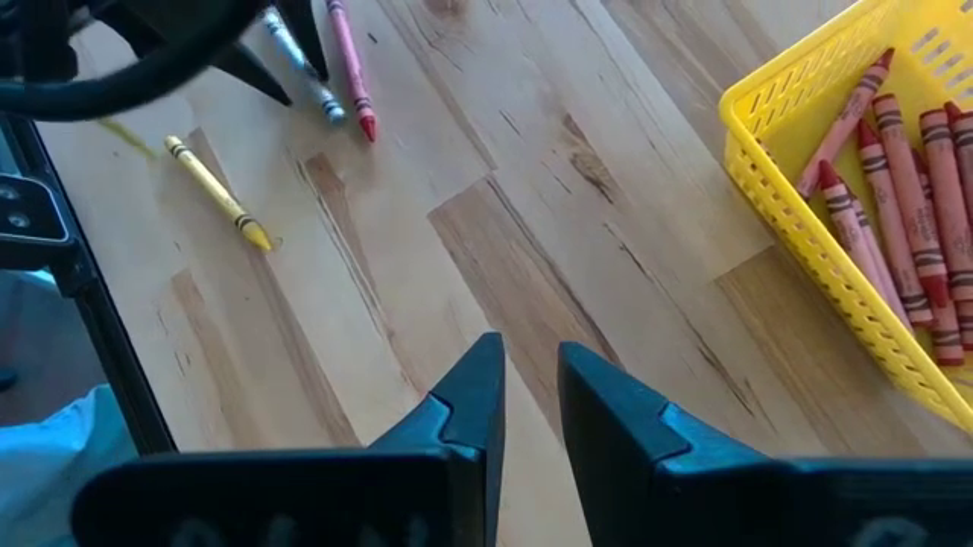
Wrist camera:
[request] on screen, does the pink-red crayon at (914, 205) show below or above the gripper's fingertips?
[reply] above
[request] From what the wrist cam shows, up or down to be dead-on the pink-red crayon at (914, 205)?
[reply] up
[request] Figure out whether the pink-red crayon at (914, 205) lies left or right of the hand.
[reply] right
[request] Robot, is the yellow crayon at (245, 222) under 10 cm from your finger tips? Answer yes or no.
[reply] no
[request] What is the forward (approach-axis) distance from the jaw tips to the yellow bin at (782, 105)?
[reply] about 12.4 cm
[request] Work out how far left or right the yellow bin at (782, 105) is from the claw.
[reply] right by 11.1 cm
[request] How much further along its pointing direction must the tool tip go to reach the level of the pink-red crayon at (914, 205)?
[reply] about 10.4 cm
